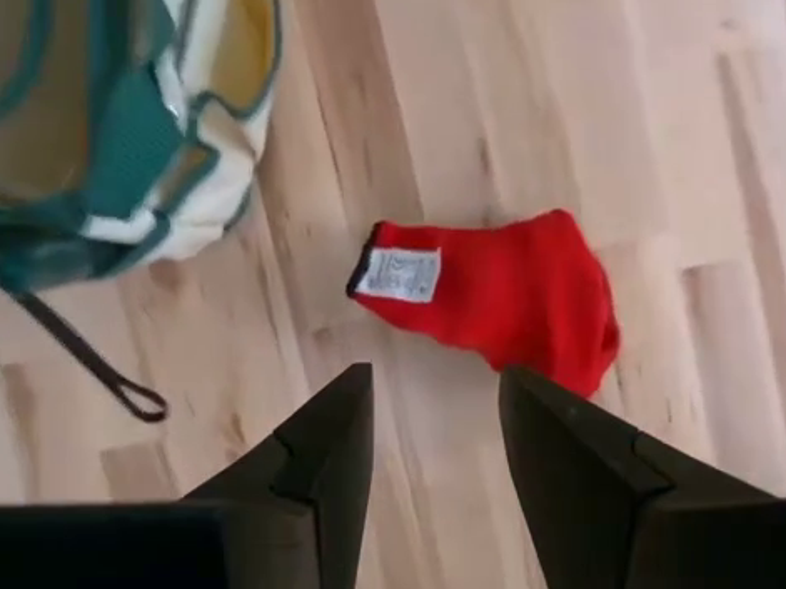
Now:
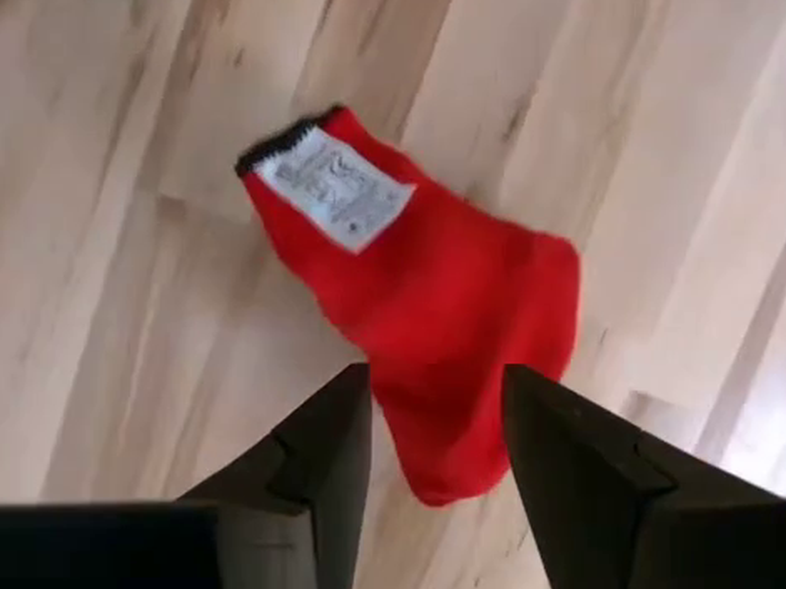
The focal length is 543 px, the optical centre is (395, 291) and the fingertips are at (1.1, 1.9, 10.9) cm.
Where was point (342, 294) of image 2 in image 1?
[439, 326]
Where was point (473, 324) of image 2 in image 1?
[523, 298]
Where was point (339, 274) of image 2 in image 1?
[430, 317]
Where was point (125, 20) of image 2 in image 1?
[241, 251]
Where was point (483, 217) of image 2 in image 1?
[493, 232]
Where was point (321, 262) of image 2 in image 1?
[418, 317]
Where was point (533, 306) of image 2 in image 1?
[555, 265]
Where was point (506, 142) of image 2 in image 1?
[488, 173]
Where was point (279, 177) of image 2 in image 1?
[371, 286]
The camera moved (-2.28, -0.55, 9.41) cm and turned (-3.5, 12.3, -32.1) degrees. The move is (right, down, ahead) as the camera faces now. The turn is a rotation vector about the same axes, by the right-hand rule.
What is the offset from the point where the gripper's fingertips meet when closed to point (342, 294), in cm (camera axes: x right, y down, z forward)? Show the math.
In image 1: (439, 326)
Lens distortion: small
With the camera's turn undone = (439, 326) rotated by (3.5, -12.3, 32.1) degrees = (311, 281)
Parallax in x = 311 - 342 = -31 px
Pixels from centre = 311 - 395 = -84 px
Depth = (focal length * move right - pixels from centre * move ahead) / parallax = (543 * (-2.28) - (-84) * 9.41) / (-31) = (-1238.04 - (-790.44)) / (-31) = -447.6 / (-31) = 14.4 cm
Right of the camera = (x - centre x) * depth / focal length = (342 - 395) * 14.4 / 543 = -1.4 cm
Down from the camera = (y - centre y) * depth / focal length = (294 - 291) * 14.4 / 543 = 0.1 cm
From the fingertips = (right, down, depth) - fingertips = (-1.4, 0.1, 14.4) - (1.1, 1.9, 10.9) = (-2.5, -1.8, 3.5) cm
Would closing now pinch that exact spot? no
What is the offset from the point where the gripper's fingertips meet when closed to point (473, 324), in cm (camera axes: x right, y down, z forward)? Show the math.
In image 1: (523, 298)
Lens distortion: small
With the camera's turn undone = (523, 298) rotated by (3.5, -12.3, 32.1) degrees = (396, 300)
Parallax in x = 396 - 473 = -77 px
Pixels from centre = 396 - 395 = 1 px
Depth = (focal length * move right - pixels from centre * move ahead) / parallax = (543 * (-2.28) - 1 * 9.41) / (-77) = (-1238.04 - 9.41) / (-77) = -1247.45 / (-77) = 16.2 cm
Right of the camera = (x - centre x) * depth / focal length = (473 - 395) * 16.2 / 543 = 2.3 cm
Down from the camera = (y - centre y) * depth / focal length = (324 - 291) * 16.2 / 543 = 1.0 cm
From the fingertips = (right, down, depth) - fingertips = (2.3, 1.0, 16.2) - (1.1, 1.9, 10.9) = (1.2, -0.9, 5.3) cm
Would closing now pinch that exact spot? no
